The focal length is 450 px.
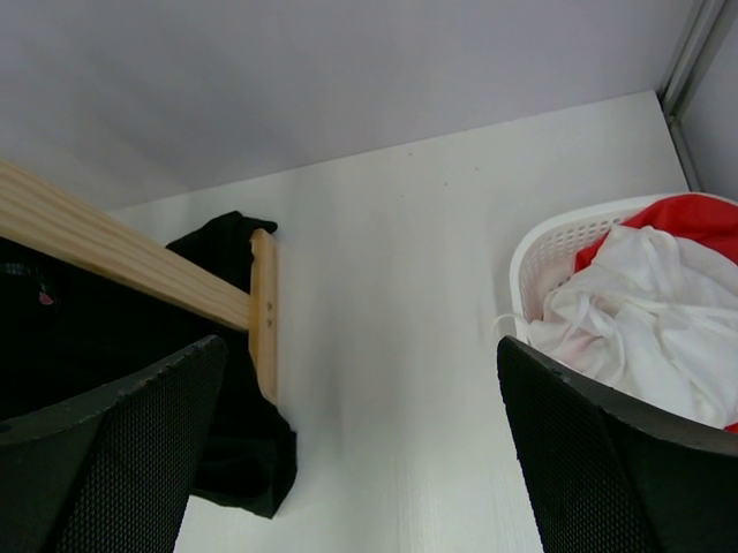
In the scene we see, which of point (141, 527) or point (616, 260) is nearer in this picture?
point (141, 527)

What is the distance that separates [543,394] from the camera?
11.0 centimetres

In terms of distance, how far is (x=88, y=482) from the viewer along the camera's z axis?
7.6 centimetres

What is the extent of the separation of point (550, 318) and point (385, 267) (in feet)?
0.738

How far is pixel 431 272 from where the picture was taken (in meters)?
0.587

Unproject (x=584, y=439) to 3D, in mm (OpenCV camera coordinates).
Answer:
(43, 32, 90)

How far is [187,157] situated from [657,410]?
0.689m

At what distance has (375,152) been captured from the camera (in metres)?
0.670

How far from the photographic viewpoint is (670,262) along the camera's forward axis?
16.09 inches

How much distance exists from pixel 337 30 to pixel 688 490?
510 mm

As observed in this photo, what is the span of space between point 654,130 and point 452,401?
422 millimetres

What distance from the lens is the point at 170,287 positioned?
44.5cm

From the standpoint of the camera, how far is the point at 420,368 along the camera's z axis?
552 millimetres

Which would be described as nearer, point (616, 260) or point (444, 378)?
point (616, 260)

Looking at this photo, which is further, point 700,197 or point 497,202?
point 497,202

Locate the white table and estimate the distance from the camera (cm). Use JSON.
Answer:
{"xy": [392, 289], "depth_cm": 59.6}

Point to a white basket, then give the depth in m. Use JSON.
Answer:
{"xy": [533, 255], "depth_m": 0.488}

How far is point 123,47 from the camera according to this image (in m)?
0.479

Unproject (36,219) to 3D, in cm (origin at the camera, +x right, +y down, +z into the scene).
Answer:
(-23.7, -4.4, 31.9)
